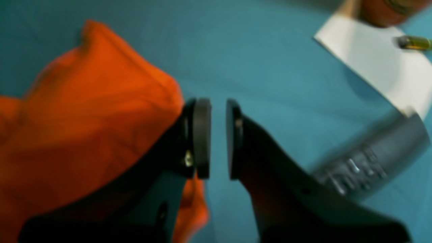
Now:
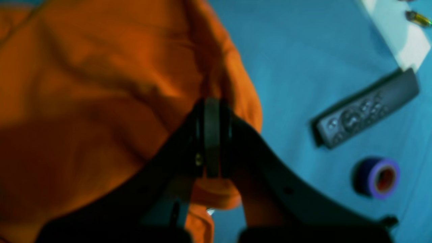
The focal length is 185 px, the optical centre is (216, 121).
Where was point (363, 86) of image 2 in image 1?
[349, 137]
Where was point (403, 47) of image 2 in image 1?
[393, 89]
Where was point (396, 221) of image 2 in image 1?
out of view
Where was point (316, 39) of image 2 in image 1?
[280, 97]
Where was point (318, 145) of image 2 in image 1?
hidden
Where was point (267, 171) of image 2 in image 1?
on the gripper
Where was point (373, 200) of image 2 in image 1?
out of view
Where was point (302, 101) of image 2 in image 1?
hidden
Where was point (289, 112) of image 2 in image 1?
hidden
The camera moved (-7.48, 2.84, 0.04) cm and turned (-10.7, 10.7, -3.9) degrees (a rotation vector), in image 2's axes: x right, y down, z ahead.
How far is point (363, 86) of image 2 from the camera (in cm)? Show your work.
Match in image 1: (349, 137)
Lens distortion: small
Without the rotation = (349, 137) rotated by (10.7, -10.7, 3.9) degrees = (302, 109)
Parallax in x = 302 − 363 = -61 px
Pixels from centre = 302 − 216 = 86 px
Depth = (focal length × move right − pixels from centre × move ahead) / parallax = (185 × (-7.48) − 86 × 0.04) / (-61) = (-1383.8 − 3.44) / (-61) = -1387.24 / (-61) = 22.7 cm
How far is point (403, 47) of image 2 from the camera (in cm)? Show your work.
Match in image 1: (393, 89)
Lens distortion: small
Without the rotation = (393, 89) rotated by (10.7, -10.7, 3.9) degrees = (344, 69)
Parallax in x = 344 − 403 = -59 px
Pixels from centre = 344 − 216 = 128 px
Depth = (focal length × move right − pixels from centre × move ahead) / parallax = (185 × (-7.48) − 128 × 0.04) / (-59) = (-1383.8 − 5.12) / (-59) = -1388.92 / (-59) = 23.5 cm
